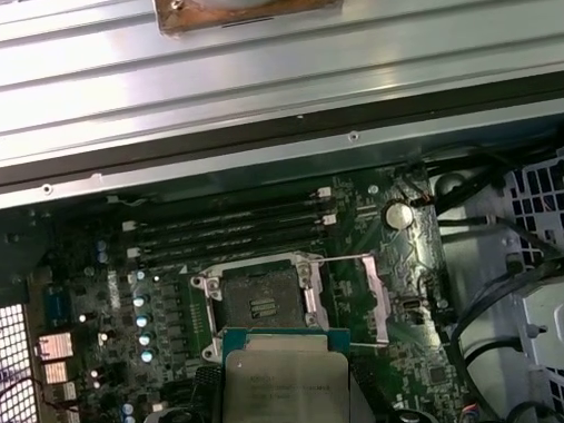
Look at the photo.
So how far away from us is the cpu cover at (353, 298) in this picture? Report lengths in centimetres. I'd estimate 33.9 centimetres.
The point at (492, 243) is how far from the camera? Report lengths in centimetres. 36.0 centimetres.
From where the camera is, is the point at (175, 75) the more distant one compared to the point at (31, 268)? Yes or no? Yes
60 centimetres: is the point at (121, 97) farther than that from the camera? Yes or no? No
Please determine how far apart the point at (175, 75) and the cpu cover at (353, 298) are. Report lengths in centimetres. The distance is about 23.4 centimetres.
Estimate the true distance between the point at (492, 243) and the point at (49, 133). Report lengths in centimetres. Roughly 37.5 centimetres.
